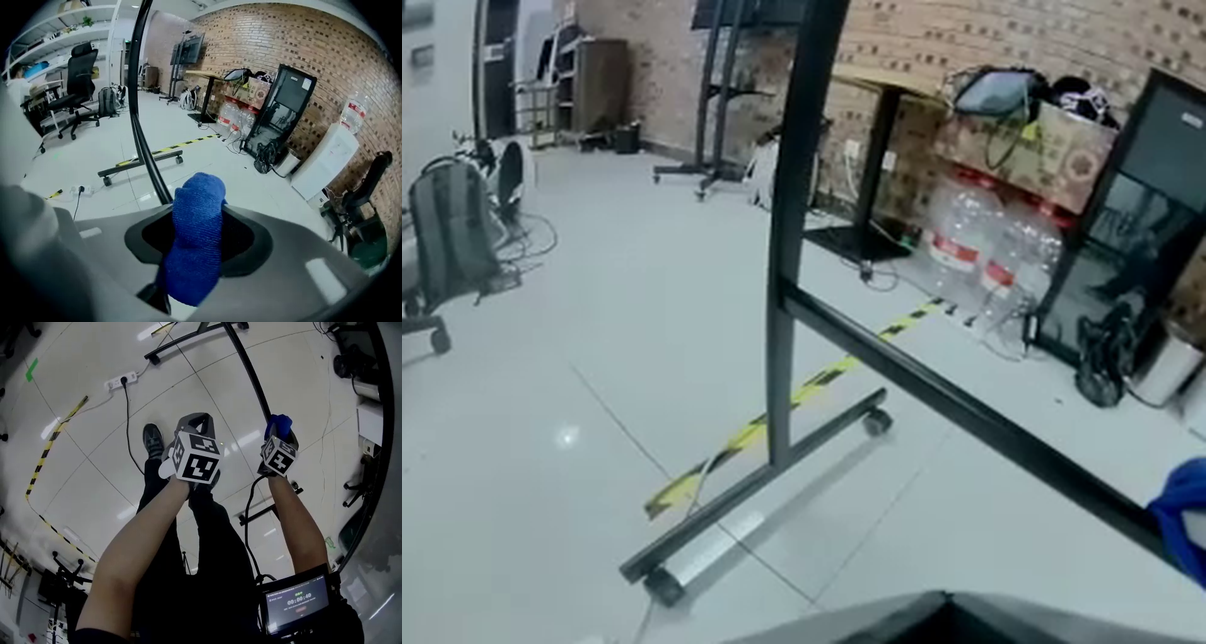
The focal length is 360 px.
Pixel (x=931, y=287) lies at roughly 134.2 cm from the camera.
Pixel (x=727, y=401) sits 76.2 cm from the camera.
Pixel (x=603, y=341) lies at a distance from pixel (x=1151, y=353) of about 163.1 cm.
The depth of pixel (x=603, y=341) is 92.0 cm.
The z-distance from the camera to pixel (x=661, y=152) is 306.7 cm.
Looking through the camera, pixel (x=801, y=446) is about 56.4 cm away.
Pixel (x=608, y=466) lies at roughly 61.4 cm from the camera.
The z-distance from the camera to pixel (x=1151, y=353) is 87.2 cm.
